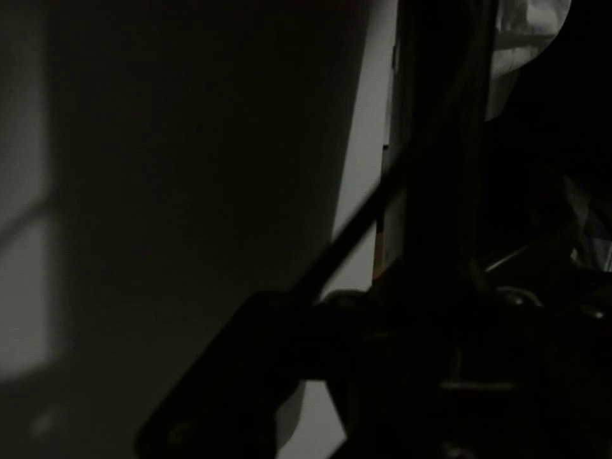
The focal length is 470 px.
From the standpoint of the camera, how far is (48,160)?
20.0cm

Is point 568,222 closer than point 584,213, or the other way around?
point 568,222

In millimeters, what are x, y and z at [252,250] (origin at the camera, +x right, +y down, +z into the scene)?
(-30, 12, 270)

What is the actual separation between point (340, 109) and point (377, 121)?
0.099ft

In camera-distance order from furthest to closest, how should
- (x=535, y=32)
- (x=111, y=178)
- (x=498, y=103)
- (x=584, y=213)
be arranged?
1. (x=584, y=213)
2. (x=498, y=103)
3. (x=535, y=32)
4. (x=111, y=178)

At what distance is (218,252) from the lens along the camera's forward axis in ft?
0.845

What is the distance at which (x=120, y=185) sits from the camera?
0.219m

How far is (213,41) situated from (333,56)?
2.77 inches

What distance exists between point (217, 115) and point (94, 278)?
97 mm

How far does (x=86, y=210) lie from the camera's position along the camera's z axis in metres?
0.214

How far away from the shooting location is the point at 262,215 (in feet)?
0.875

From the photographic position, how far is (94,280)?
0.225 meters

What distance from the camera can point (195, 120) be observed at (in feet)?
0.751

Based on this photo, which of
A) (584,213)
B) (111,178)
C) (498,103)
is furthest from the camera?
(584,213)

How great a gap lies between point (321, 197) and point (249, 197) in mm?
49

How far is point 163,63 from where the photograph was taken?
213 millimetres

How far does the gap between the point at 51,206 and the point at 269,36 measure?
0.422 feet

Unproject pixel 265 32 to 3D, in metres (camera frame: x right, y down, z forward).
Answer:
(-0.020, -0.098, 0.235)

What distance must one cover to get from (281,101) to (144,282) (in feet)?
0.385

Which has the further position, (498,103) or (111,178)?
(498,103)

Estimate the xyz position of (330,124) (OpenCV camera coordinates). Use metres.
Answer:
(0.015, -0.061, 0.273)

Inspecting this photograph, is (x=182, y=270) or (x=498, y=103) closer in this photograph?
(x=182, y=270)

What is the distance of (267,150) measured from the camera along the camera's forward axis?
0.256 meters
